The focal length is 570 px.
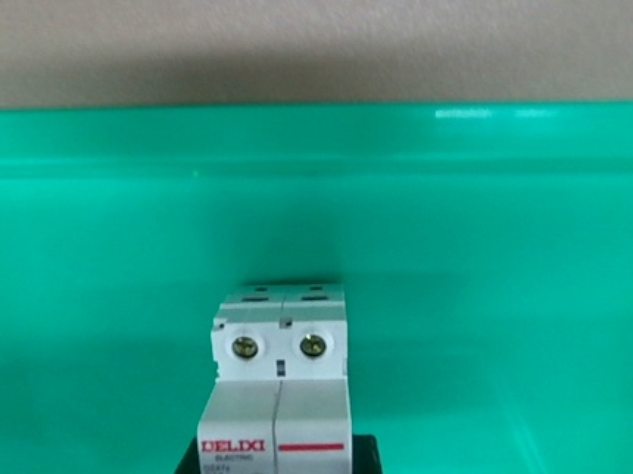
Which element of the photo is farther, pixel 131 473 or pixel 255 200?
pixel 131 473

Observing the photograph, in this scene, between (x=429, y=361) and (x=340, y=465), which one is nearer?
(x=340, y=465)

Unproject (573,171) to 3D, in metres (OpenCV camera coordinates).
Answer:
(0.078, -0.020, 0.172)

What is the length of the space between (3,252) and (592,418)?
21.5cm

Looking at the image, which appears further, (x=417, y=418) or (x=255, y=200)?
(x=417, y=418)

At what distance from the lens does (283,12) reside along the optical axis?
0.532ft

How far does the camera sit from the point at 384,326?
0.637 ft

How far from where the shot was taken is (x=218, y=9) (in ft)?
0.533

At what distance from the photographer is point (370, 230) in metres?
0.183

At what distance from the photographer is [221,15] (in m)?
0.163

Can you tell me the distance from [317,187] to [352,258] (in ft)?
0.086

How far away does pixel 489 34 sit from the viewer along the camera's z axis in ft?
0.530

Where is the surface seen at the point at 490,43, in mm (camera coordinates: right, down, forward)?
(49, -55, 162)

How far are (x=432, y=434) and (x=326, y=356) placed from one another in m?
0.077

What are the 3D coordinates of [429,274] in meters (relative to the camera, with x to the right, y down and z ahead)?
(0.037, 0.012, 0.187)

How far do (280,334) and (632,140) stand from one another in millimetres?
106

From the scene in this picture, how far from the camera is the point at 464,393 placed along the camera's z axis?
202 mm

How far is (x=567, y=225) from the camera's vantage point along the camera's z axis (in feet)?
0.588

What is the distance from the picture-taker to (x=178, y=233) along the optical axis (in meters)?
0.187

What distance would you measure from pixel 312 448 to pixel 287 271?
0.218 feet

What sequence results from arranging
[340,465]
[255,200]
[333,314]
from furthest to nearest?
1. [255,200]
2. [333,314]
3. [340,465]

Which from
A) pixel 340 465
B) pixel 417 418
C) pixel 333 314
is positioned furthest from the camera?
pixel 417 418

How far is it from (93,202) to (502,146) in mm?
126
